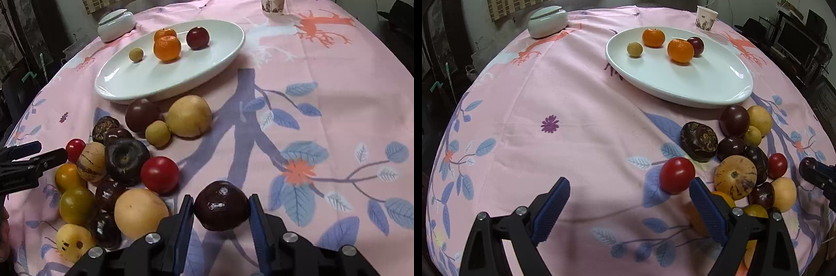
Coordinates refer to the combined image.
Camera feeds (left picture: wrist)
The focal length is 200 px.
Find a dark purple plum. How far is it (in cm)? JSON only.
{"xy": [222, 205], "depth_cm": 11.0}
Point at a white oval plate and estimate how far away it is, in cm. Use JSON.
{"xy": [118, 80], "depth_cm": 29.6}
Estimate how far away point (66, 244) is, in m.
0.111
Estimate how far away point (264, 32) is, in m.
0.329
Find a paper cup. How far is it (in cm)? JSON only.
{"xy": [272, 0], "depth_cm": 36.1}
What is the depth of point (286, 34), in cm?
30.6
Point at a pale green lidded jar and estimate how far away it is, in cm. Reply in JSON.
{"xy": [117, 25], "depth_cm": 47.9}
